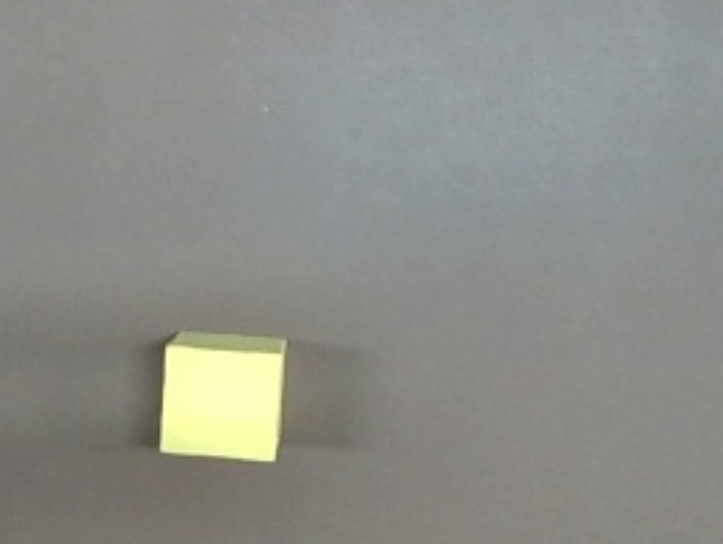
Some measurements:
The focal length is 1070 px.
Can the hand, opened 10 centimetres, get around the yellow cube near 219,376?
yep
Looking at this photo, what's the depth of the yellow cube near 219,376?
It's roughly 580 millimetres from the lens.
